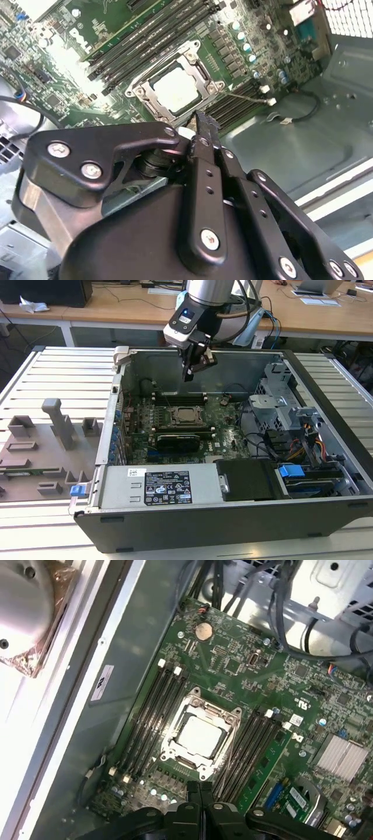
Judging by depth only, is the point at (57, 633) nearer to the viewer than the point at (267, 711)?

No

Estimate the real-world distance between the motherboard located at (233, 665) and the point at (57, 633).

Around 242 mm

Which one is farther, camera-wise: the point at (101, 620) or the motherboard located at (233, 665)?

The motherboard located at (233, 665)

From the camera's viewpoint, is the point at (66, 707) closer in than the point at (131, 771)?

Yes

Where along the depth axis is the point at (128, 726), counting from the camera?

Around 295 mm

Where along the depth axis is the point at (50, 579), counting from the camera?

Around 296 mm

